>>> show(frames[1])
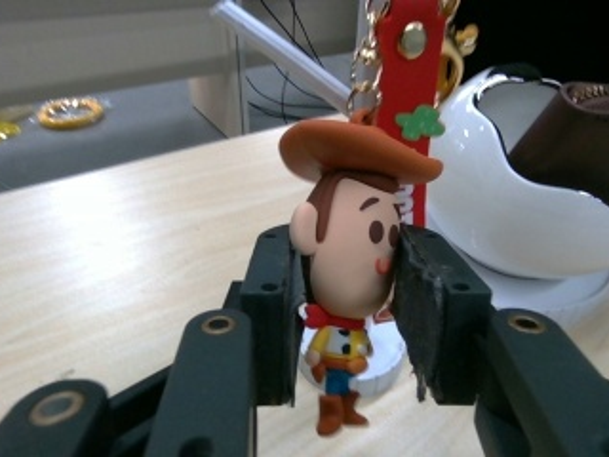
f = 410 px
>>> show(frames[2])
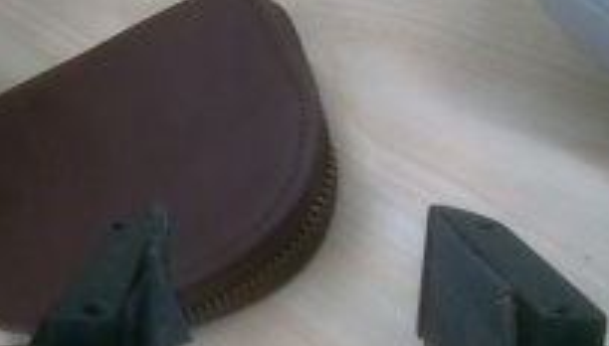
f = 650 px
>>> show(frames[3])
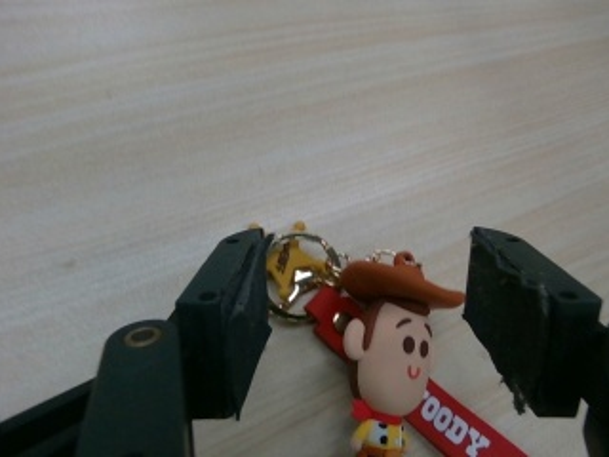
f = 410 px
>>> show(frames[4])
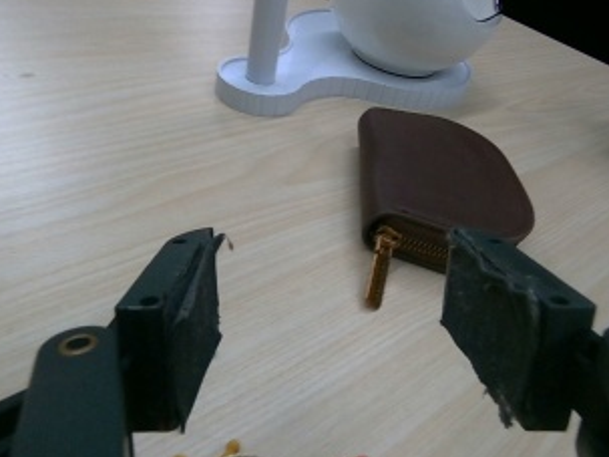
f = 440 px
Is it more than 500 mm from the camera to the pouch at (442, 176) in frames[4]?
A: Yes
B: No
B: No
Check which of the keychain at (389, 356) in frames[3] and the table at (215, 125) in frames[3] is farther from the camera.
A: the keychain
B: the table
B: the table
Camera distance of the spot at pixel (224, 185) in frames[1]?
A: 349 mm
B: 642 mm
A: 349 mm
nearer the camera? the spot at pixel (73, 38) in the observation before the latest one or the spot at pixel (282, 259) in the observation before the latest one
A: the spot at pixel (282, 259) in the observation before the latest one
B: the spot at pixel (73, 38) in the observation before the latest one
A: the spot at pixel (282, 259) in the observation before the latest one
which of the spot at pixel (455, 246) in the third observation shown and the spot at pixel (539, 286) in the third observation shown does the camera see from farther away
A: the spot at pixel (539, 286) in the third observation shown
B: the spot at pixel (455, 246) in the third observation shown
B: the spot at pixel (455, 246) in the third observation shown
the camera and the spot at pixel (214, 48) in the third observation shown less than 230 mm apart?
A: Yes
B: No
A: Yes
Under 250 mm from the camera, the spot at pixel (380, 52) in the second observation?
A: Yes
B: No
A: Yes
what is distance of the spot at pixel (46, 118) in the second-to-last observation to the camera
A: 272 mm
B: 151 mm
B: 151 mm
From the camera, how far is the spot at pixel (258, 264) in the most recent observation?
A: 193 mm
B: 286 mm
A: 193 mm
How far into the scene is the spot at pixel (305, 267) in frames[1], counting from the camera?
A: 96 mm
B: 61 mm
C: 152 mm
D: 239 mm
A: 96 mm
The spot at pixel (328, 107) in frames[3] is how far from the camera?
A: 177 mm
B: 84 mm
A: 177 mm
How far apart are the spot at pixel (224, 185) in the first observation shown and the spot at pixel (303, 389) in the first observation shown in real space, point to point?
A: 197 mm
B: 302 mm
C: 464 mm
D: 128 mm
A: 197 mm
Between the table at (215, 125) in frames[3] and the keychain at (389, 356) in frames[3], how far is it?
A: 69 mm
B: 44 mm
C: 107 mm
C: 107 mm
